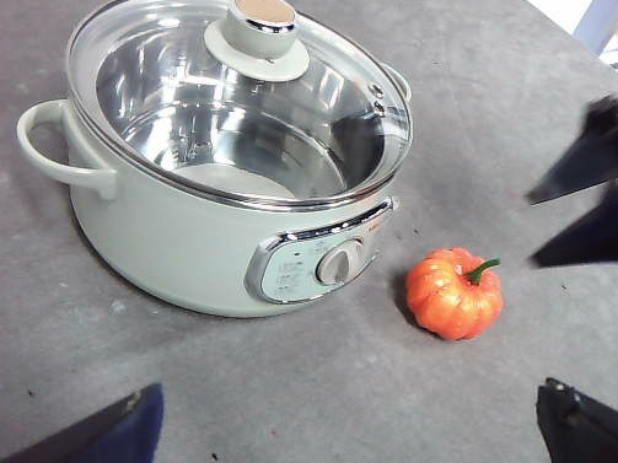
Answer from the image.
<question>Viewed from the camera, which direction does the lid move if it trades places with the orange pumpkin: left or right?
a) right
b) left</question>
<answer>a</answer>
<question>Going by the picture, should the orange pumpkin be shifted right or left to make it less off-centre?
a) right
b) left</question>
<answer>b</answer>
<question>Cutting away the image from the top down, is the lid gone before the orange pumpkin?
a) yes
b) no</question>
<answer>a</answer>
